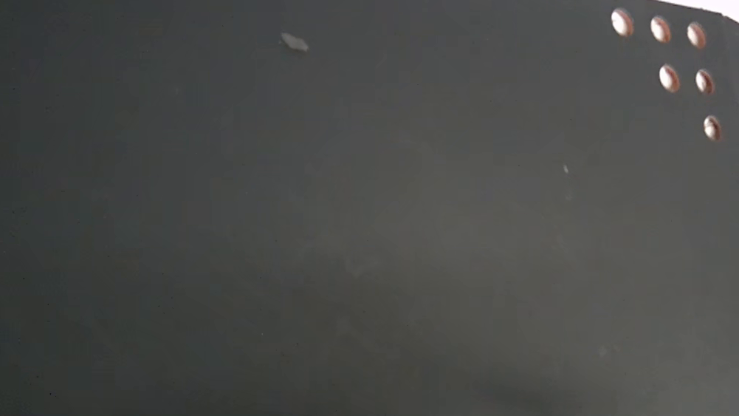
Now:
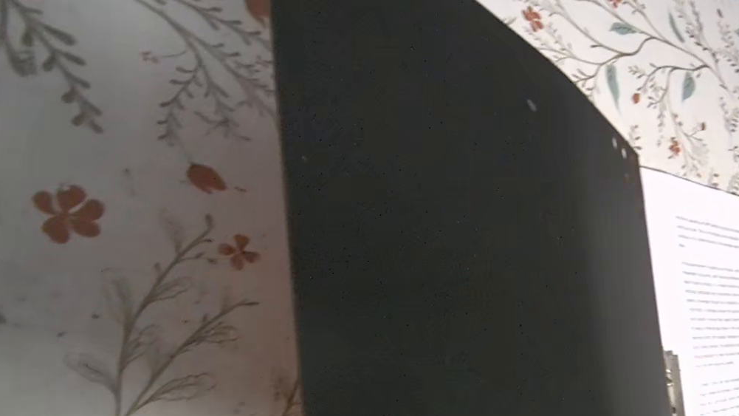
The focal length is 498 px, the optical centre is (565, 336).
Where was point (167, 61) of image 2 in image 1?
out of view
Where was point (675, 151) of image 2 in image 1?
out of view
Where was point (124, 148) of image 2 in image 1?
out of view
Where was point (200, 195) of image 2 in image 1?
out of view
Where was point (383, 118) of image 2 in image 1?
out of view
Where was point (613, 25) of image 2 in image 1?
out of view
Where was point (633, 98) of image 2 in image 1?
out of view
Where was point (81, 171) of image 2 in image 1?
out of view
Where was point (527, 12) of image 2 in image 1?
out of view
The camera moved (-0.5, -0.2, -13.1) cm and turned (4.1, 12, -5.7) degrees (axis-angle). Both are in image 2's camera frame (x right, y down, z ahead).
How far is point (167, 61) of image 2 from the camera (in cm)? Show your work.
In image 1: out of view, so can't triangulate
Depth ≈ 17.7 cm
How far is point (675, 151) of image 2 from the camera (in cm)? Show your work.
In image 1: out of view, so can't triangulate
Depth ≈ 38.1 cm
